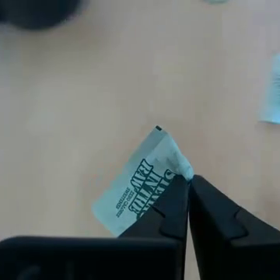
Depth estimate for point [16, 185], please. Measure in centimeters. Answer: around 20.2 cm
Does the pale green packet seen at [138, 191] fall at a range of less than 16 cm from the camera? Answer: yes
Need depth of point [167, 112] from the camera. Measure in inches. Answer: around 8.2 in
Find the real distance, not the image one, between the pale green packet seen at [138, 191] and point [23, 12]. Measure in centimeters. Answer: around 16.1 cm
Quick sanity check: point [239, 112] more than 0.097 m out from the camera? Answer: yes
